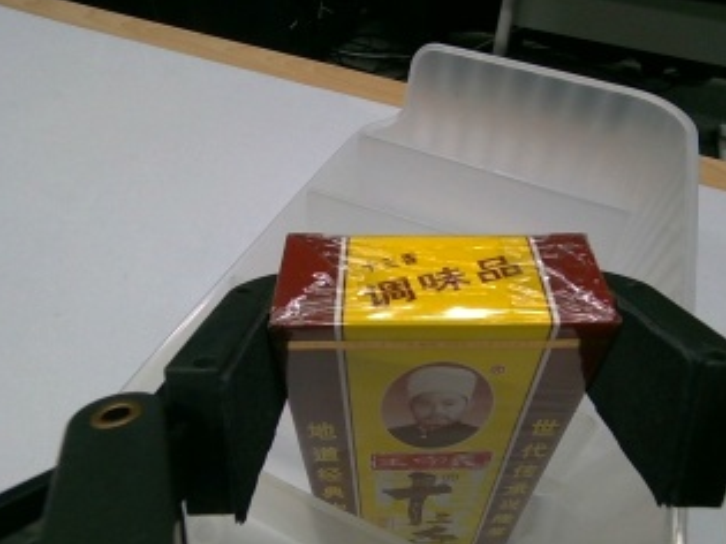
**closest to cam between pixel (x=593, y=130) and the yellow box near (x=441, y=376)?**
Closer: the yellow box near (x=441, y=376)

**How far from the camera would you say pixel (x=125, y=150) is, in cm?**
It's about 33 centimetres away.

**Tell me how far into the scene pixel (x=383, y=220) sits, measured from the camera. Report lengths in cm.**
Maybe 20 centimetres.

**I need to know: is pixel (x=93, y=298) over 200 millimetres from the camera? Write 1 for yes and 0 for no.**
1

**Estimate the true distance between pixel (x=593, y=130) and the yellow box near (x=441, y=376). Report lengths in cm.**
Estimated: 19 centimetres.

